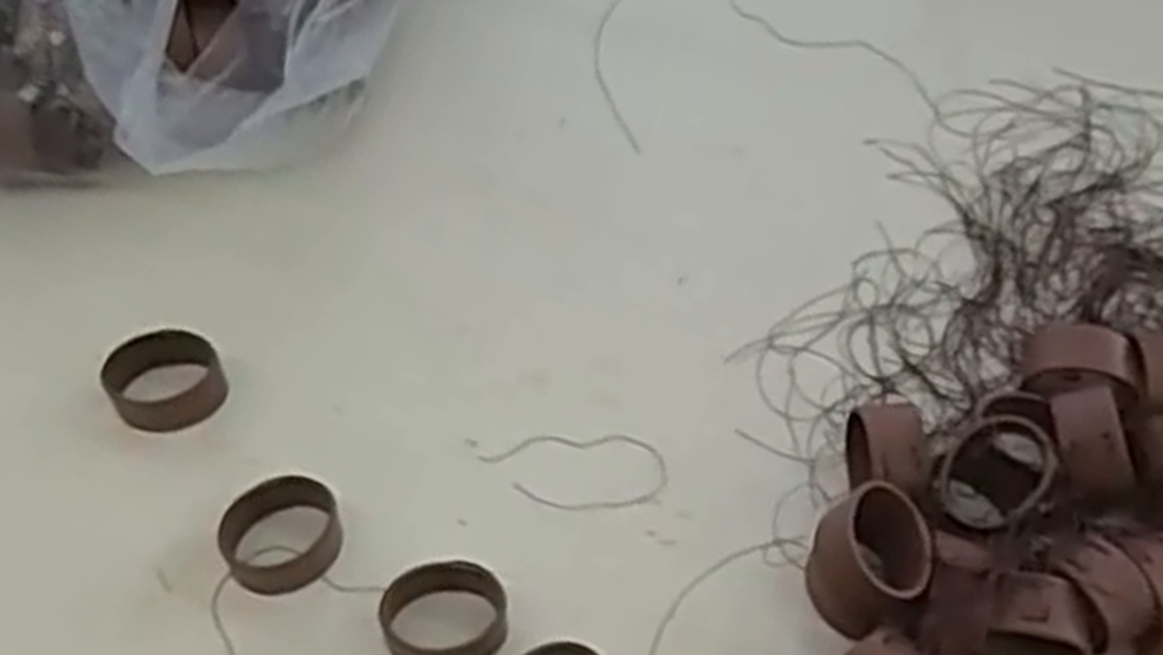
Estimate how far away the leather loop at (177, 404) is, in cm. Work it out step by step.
Endpoints: (100, 380), (227, 380)
True span ≈ 4.1 cm
Apparent span = 227 − 100 = 127 px
Focal length ≈ 1210 px
Distance from the camera = focal length × true span ÷ apparent span = 1210 × 4.1 ÷ 127 = 39.1 cm
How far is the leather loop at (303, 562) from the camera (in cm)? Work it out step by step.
Endpoints: (217, 534), (343, 534)
True span ≈ 3.7 cm
Apparent span = 343 − 217 = 126 px
Distance from the camera = focal length × true span ÷ apparent span = 1210 × 3.7 ÷ 126 = 35.5 cm
